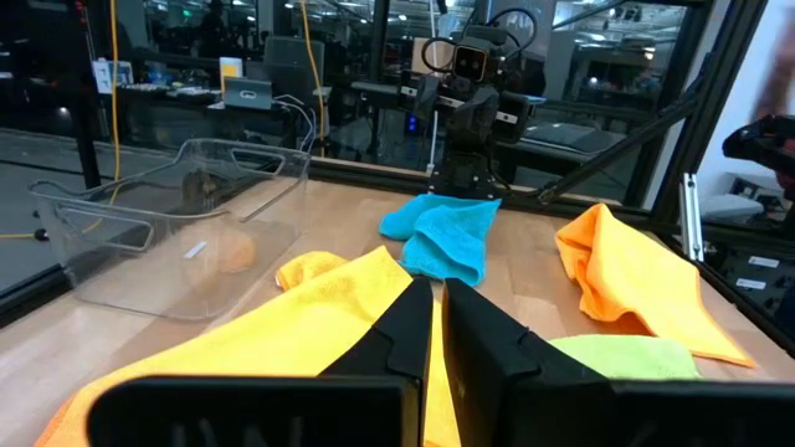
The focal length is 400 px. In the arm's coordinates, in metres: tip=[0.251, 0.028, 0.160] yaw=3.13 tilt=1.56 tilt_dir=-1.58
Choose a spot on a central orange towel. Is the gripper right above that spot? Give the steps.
Central orange towel: at (311, 312)
Spot straight below the gripper: below the image
Offset right in the image ≈ -0.075 m
Offset up in the image ≈ 0.216 m
Image right, in the arm's axes = (cos(yaw), sin(yaw)) = (cos(3.13), sin(3.13)) = (-1.000, 0.012)
Image up, in the arm's axes = (-sin(yaw), cos(yaw)) = (-0.012, -1.000)
Move = offset right × image right + offset up × image up = -0.075 × (-1.000, 0.012) + 0.216 × (-0.012, -1.000) = (0.072, -0.217) m
New position = tip + move = (0.251, 0.028) + (0.072, -0.217) = (0.323, -0.189) m
Distance to move = √(0.072² + (-0.217)²) = 0.229 m
Lined up (within 0.02 m)? 0.229 ≥ 0.02, so no
